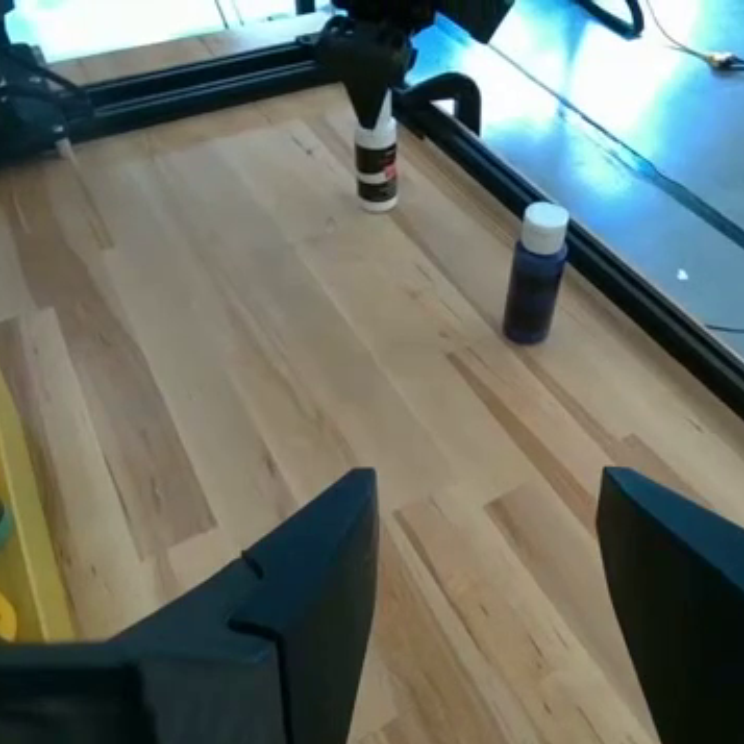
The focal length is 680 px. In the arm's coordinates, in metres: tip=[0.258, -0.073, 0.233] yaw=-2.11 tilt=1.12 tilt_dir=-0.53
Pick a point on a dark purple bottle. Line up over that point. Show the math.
Dark purple bottle: pixel (538, 253)
Where the gripper would land: below the image
Error right in the image ~ 0.051 m
Error up in the image ~ 0.283 m
Image right, in the arm's axes = (cos(yaw), sin(yaw)) = (cos(-2.11), sin(-2.11)) = (-0.513, -0.858)
Image up, in the arm's axes = (-sin(yaw), cos(yaw)) = (0.858, -0.513)
Move = error right * image right + error up * image up = 0.051 * (-0.513, -0.858) + 0.283 * (0.858, -0.513) = (0.217, -0.189) m
New position = tip + move = (0.258, -0.073) + (0.217, -0.189) = (0.475, -0.262) m
Length of the move = sqrt(0.217**2 + (-0.189)**2) = 0.288 m
Lined up before moving (within 0.02 m)? 0.288 >= 0.02, so no
